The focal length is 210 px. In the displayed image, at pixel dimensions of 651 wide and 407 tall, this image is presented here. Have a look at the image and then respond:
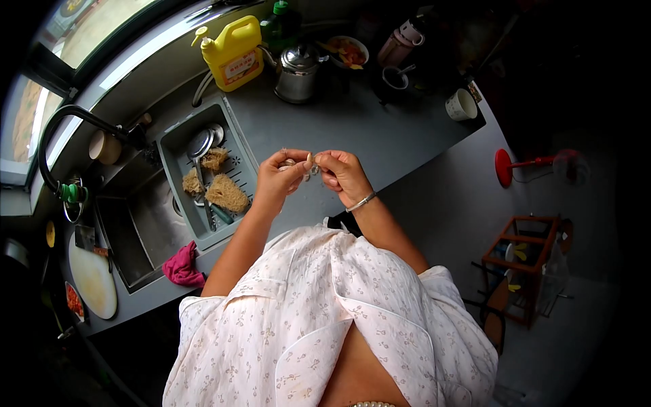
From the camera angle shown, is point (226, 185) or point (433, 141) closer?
point (226, 185)

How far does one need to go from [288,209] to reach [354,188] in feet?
0.837

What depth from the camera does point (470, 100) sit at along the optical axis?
22.19 inches

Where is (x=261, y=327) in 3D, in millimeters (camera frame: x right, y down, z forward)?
(-52, 120, 167)

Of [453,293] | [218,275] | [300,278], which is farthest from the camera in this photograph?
[218,275]

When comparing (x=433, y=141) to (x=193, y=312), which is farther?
(x=433, y=141)

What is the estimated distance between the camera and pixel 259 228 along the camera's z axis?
1.126ft

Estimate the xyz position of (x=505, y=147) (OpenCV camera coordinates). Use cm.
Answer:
(228.2, -63.1, 167.5)

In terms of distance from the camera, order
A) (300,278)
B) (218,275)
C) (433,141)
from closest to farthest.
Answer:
(300,278)
(218,275)
(433,141)

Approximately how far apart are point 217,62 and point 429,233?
6.110 ft

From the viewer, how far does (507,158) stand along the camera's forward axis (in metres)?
1.663

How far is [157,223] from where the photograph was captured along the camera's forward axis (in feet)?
2.393

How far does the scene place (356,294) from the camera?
0.217 m

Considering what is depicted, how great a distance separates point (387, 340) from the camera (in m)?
0.149

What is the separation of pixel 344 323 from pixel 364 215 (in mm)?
214

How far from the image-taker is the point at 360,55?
534 millimetres

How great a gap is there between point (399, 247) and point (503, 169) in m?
2.387

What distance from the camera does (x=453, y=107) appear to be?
0.601 meters

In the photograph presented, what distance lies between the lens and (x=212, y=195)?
1.830 ft

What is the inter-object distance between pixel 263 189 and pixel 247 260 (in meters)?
0.124

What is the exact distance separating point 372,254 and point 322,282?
0.292 ft

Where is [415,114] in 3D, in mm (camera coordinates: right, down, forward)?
(349, -301, 630)
